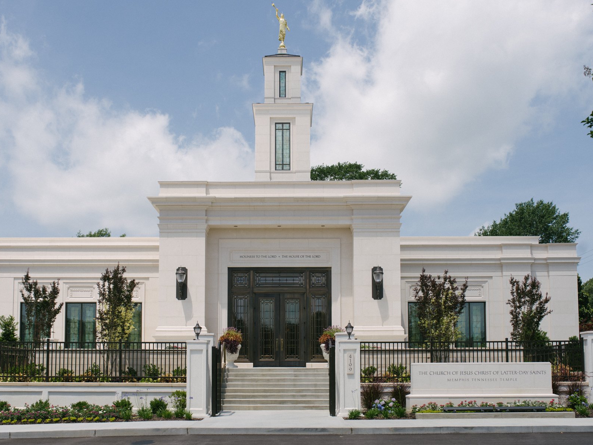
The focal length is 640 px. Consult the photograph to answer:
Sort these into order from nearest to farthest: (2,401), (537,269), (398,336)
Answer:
(2,401)
(398,336)
(537,269)

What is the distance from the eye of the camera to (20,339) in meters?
24.5

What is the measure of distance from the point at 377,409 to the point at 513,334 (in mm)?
7329

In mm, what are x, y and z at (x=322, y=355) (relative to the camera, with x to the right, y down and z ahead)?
(911, 4674, 22634)

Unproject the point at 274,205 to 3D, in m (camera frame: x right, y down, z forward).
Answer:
(-0.79, -0.60, 22.79)

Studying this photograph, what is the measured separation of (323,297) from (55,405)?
32.0ft

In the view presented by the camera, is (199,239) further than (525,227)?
No

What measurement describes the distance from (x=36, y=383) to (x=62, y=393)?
0.81m

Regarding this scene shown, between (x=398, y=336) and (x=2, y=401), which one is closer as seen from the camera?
(x=2, y=401)

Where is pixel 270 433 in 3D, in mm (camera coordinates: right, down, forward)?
(-609, 4866, 14834)

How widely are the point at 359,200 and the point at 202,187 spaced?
560cm

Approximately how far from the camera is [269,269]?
76.6ft

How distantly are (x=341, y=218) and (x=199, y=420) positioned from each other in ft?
30.5

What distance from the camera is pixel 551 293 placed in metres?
25.7

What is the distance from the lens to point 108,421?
16322 millimetres

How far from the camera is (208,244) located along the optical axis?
23389mm

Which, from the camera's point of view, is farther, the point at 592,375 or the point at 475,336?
the point at 475,336

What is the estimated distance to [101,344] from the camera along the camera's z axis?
21.9 meters

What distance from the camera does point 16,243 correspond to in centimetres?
2575

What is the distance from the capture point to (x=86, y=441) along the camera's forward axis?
46.0 ft

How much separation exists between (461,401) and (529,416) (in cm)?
167

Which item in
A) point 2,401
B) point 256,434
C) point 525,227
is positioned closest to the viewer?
point 256,434

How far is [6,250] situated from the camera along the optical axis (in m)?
25.4
